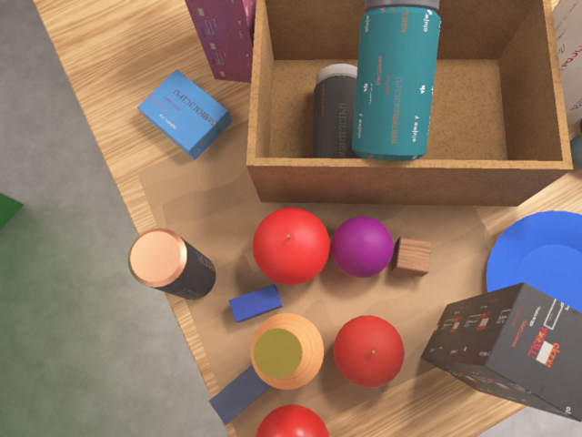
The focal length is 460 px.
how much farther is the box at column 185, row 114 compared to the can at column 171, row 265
0.154 metres

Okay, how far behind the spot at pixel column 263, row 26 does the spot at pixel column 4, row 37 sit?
0.995 metres

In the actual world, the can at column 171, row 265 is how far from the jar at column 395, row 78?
0.253 metres

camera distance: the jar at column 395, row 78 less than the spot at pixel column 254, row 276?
yes

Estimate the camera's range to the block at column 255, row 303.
0.501 metres

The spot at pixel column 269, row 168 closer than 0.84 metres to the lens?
yes

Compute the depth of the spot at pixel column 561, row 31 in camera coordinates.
0.449 metres

